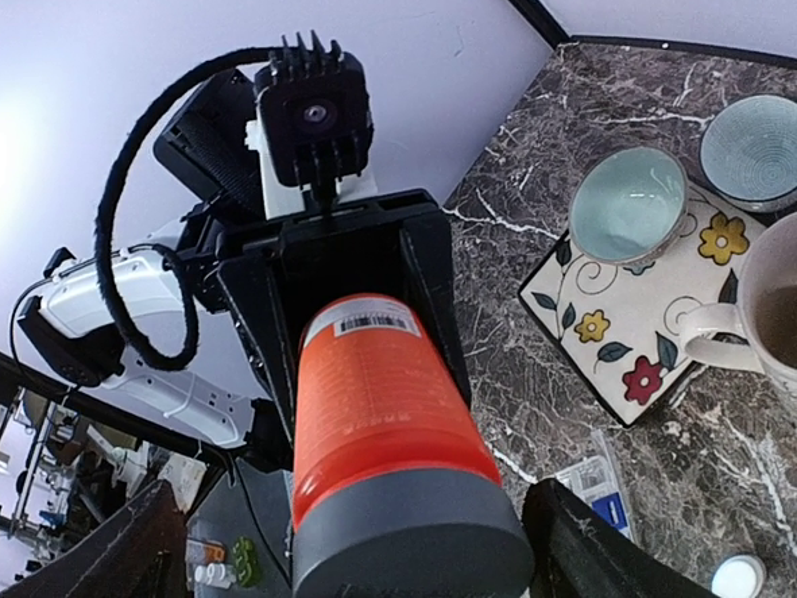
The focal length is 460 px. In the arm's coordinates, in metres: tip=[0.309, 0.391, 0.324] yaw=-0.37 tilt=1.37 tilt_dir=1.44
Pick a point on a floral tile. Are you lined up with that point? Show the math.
Floral tile: at (610, 315)
Where the gripper would land if lowered straight down: (354, 510)
Gap right in the image ≈ 0.014 m
Gap up in the image ≈ 0.219 m
Image right, in the arm's axes = (cos(yaw), sin(yaw)) = (cos(-0.37), sin(-0.37)) = (0.932, -0.362)
Image up, in the arm's axes = (-sin(yaw), cos(yaw)) = (0.362, 0.932)
Move = gap right * image right + gap up * image up = 0.014 * (0.932, -0.362) + 0.219 * (0.362, 0.932) = (0.092, 0.199) m
New position = tip + move = (0.309, 0.391) + (0.092, 0.199) = (0.401, 0.590) m
Distance to move = sqrt(0.092^2 + 0.199^2) = 0.219 m
Lined up (within 0.02 m)? 0.219 >= 0.02, so no
